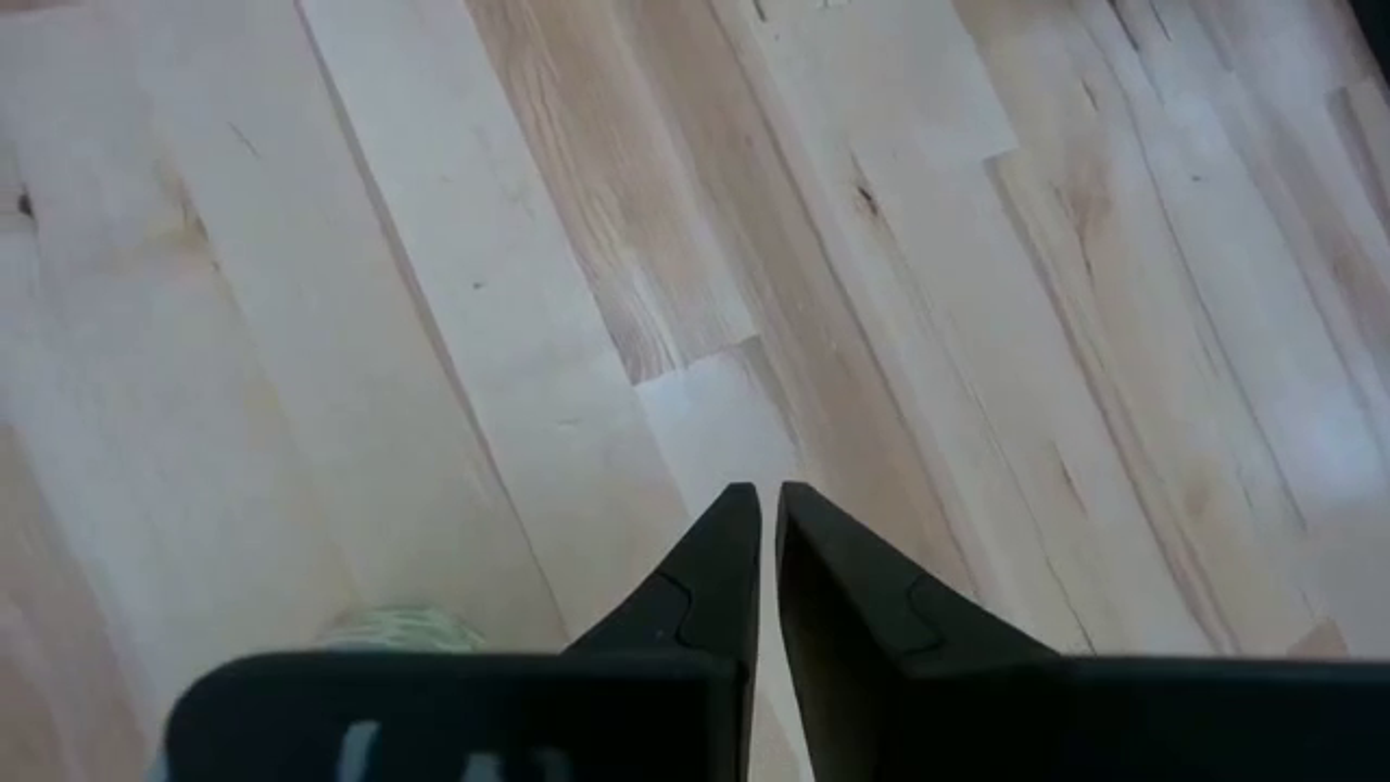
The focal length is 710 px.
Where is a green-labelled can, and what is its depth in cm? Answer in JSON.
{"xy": [402, 631], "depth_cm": 17.7}
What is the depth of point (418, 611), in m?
0.179
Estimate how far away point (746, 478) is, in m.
0.212
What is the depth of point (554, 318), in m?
0.203
